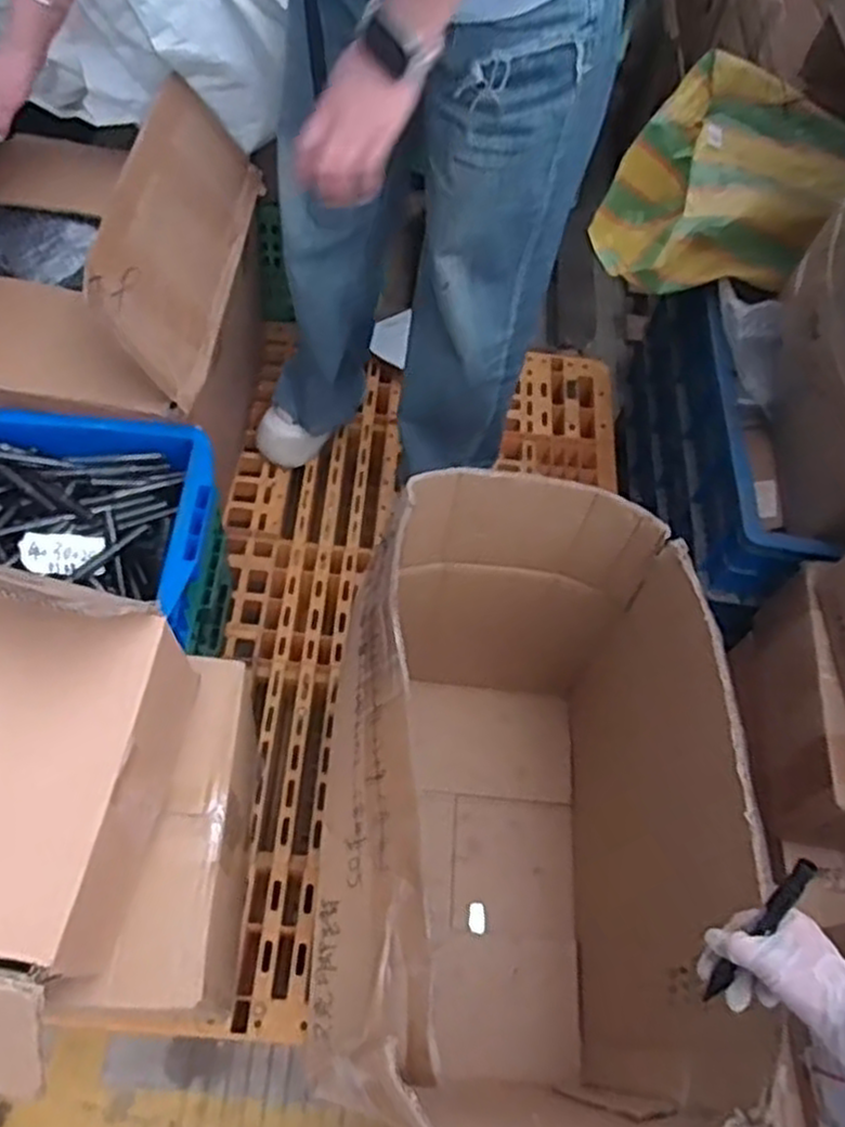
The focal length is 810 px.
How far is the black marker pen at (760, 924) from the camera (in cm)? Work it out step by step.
Edges: (812, 862), (704, 1001)
Actual size across the view ≈ 12.4 cm
Size in pixels = √((812 - 704)² + (1001 - 862)²) = 176 px
Depth = focal length · actual size / size in pixels = 810 · 12.4 / 176 = 57.1 cm
